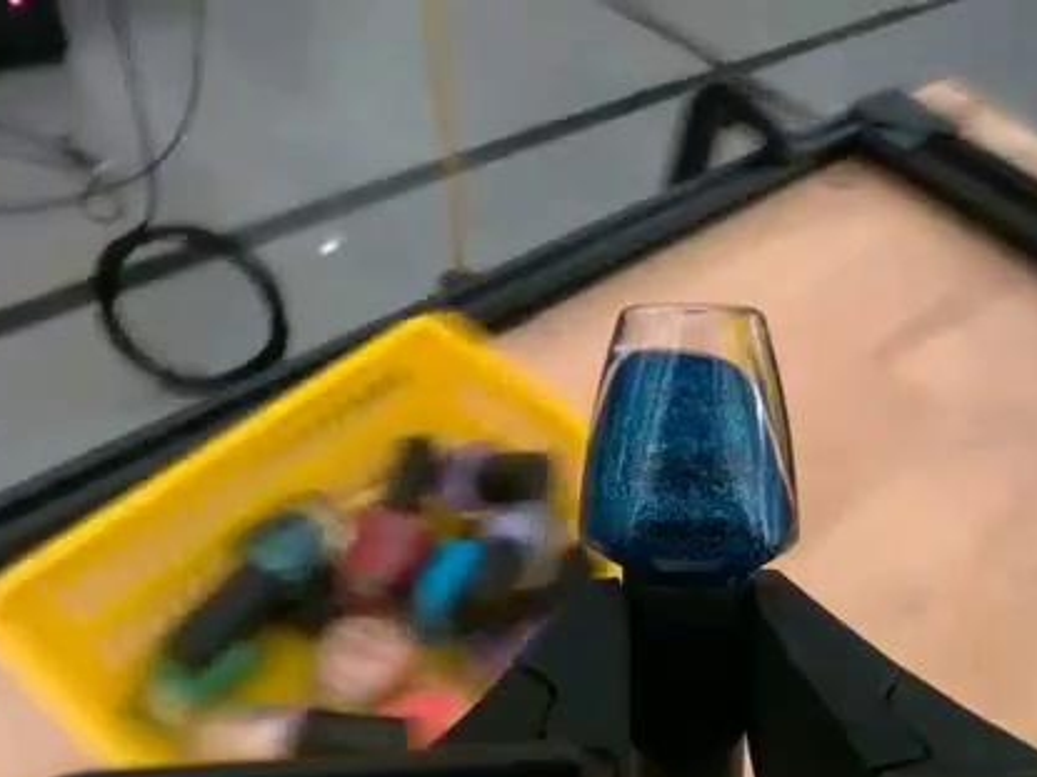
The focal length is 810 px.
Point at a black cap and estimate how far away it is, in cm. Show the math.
Pixel: (516, 473)
Opposite edges: (476, 478), (550, 478)
Apparent size = 550 - 476 = 74 px
Real size ≈ 2.4 cm
Depth = focal length * real size / apparent size = 810 * 2.4 / 74 = 26.3 cm
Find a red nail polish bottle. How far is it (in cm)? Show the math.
Pixel: (393, 540)
Opposite edges: (348, 611), (436, 462)
Apparent size = sqrt((436 - 348)^2 + (611 - 462)^2) = 173 px
Real size ≈ 5.2 cm
Depth = focal length * real size / apparent size = 810 * 5.2 / 173 = 24.3 cm
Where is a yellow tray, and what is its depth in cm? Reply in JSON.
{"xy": [71, 615], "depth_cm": 20.1}
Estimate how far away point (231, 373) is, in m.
1.34
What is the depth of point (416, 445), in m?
0.26
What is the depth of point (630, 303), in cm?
38.5
